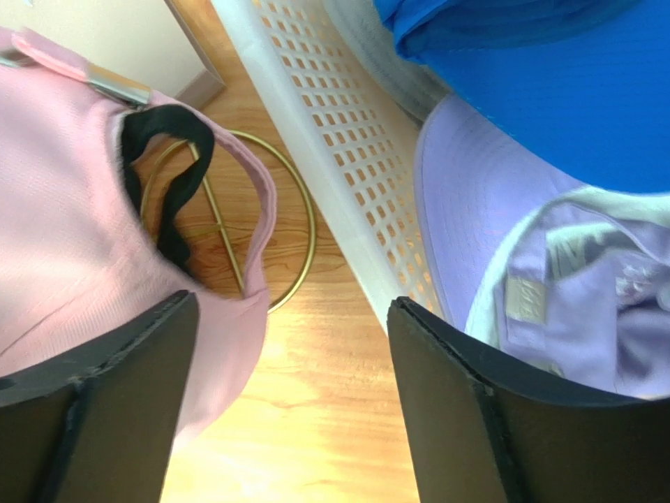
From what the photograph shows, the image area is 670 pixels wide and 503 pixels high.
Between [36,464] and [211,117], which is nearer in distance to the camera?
[36,464]

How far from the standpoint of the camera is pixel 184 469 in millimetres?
381

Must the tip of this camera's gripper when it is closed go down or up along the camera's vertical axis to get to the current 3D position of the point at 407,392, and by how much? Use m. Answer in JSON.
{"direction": "down", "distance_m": 0.022}

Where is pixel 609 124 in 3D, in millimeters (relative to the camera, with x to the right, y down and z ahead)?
(118, -55, 205)

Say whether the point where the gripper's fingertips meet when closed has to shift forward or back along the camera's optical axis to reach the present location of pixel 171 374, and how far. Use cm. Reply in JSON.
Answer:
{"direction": "back", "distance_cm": 2.4}

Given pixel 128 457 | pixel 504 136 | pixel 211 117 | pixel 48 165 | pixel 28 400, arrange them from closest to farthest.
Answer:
pixel 28 400
pixel 128 457
pixel 48 165
pixel 504 136
pixel 211 117

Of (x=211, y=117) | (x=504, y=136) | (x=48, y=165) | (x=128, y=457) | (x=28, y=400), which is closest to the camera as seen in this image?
(x=28, y=400)

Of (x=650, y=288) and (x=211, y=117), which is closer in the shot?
(x=650, y=288)

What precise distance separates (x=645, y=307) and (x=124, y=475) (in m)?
0.25

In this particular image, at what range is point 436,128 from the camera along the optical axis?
0.732ft

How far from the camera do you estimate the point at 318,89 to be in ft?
0.72

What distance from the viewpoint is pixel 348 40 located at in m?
0.23

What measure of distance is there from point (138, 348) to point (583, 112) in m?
0.20

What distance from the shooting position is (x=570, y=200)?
23.9 cm

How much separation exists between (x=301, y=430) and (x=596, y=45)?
0.989ft

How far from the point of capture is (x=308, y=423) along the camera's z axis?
34.4 cm

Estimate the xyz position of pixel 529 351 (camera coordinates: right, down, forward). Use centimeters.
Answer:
(9.2, 4.8, 22.4)

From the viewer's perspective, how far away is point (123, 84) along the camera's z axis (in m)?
0.13

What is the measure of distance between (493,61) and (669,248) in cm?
11.7

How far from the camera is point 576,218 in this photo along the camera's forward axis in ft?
0.79

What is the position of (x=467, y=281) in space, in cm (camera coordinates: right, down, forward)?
(6.5, 1.5, 23.1)

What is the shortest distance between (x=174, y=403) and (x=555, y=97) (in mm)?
200

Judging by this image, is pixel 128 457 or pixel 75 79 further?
pixel 75 79

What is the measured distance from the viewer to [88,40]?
1.040ft

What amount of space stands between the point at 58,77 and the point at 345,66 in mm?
165

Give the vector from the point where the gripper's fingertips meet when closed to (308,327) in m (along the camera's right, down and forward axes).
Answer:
(-0.004, 0.039, 0.180)

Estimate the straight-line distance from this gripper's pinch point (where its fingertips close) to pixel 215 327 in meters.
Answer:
0.03
